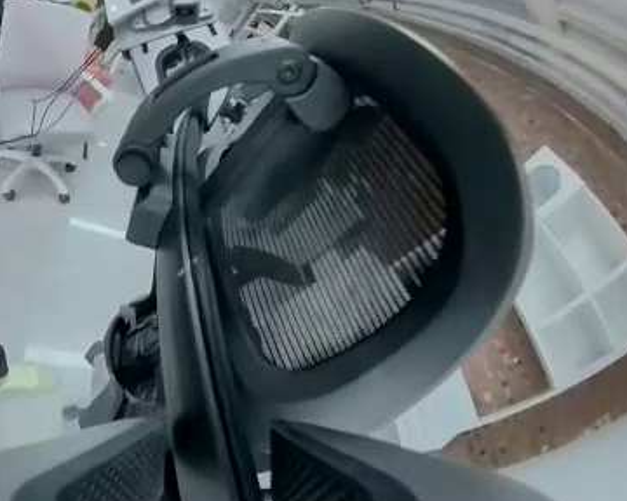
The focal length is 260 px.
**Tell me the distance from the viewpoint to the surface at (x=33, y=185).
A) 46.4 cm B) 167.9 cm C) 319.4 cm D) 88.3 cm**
D)

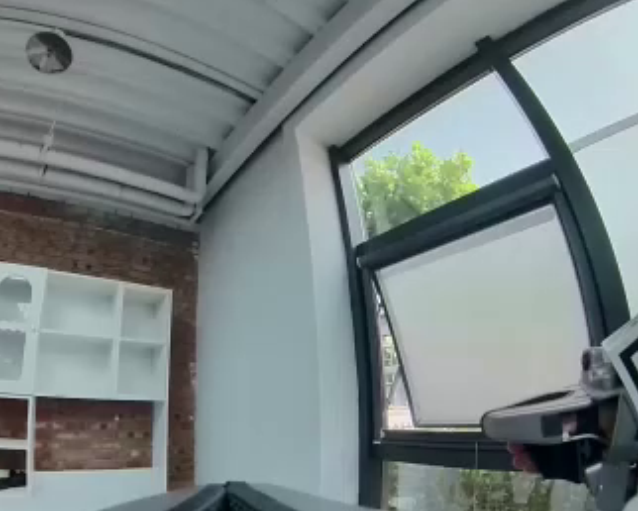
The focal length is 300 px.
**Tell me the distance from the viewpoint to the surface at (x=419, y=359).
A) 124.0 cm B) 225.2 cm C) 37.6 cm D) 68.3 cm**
A)

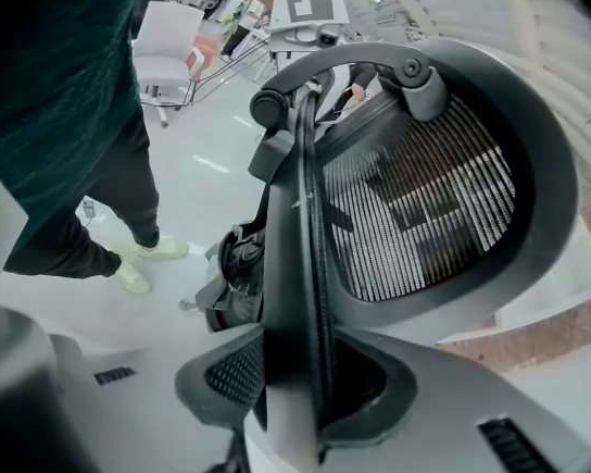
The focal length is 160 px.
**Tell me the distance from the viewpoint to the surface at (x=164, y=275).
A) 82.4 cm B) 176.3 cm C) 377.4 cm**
A)

